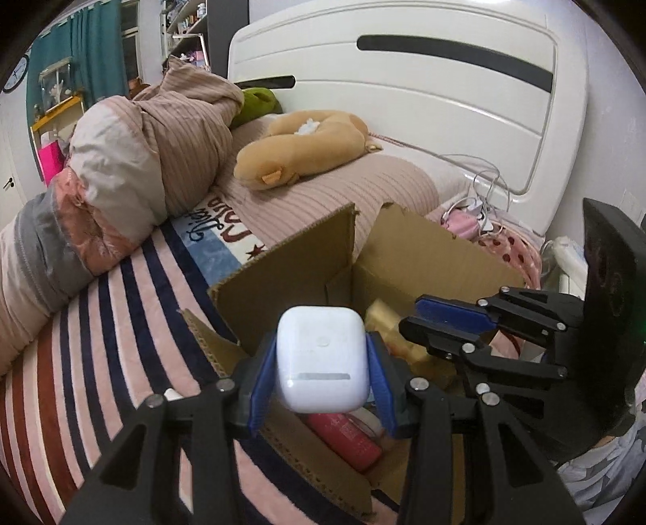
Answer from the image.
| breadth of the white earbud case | 3.9 cm. |
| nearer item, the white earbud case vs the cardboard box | The white earbud case. |
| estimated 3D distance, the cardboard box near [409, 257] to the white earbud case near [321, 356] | 14.0 cm. |
